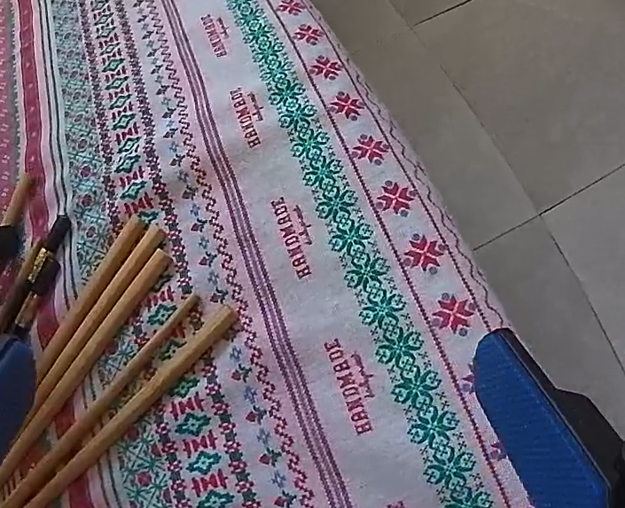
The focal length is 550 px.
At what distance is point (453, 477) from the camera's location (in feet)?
0.610

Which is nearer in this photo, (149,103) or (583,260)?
(149,103)

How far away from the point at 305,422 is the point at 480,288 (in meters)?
0.088

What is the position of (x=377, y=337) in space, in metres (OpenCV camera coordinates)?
(0.026, 0.033, 0.215)

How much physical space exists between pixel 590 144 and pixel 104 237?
0.508 metres

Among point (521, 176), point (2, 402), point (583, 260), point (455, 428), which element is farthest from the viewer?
point (521, 176)

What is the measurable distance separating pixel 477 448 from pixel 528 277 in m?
0.367

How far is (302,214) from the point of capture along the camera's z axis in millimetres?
242

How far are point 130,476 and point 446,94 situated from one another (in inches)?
20.96

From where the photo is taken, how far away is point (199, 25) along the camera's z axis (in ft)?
1.002

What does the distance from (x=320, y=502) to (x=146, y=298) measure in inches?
4.87

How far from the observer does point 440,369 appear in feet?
0.665

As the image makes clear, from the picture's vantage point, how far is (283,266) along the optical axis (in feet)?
0.779

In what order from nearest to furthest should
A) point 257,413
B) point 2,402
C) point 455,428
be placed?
1. point 2,402
2. point 455,428
3. point 257,413

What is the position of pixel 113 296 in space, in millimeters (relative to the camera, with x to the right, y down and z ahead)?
(-95, 22, 251)

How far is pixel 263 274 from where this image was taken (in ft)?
0.783

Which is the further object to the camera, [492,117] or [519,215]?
[492,117]

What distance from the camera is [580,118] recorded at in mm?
551

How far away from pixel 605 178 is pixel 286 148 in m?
0.425

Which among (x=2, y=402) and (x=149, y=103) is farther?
(x=149, y=103)

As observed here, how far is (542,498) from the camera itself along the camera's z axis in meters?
0.084

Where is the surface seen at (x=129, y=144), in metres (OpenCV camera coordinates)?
(-0.102, -0.060, 0.289)

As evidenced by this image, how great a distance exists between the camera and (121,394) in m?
0.238
